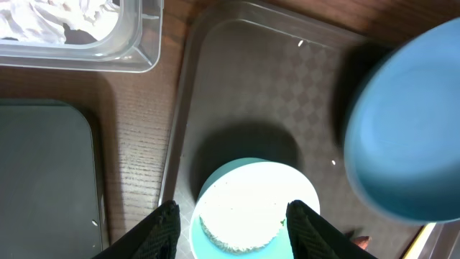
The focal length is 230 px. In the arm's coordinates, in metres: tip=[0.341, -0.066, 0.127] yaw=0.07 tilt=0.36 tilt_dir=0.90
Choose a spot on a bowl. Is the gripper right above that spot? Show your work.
Bowl: at (401, 147)
Going straight down, the gripper lands at: (195, 138)
Error right in the picture ≈ 0.239 m
Error up in the picture ≈ -0.019 m
Picture right, in the arm's axes = (cos(yaw), sin(yaw)) = (cos(0.07), sin(0.07)) = (0.998, 0.070)
Picture up, in the arm's axes = (-sin(yaw), cos(yaw)) = (-0.070, 0.998)
Move = error right × picture right + error up × picture up = 0.239 × (0.998, 0.070) + (-0.019) × (-0.070, 0.998) = (0.240, -0.002) m
New position = tip + move = (0.341, -0.066) + (0.240, -0.002) = (0.581, -0.068) m
Distance to move = √(0.240² + (-0.002)²) = 0.240 m
Lined up (within 0.02 m)? 0.240 ≥ 0.02, so no
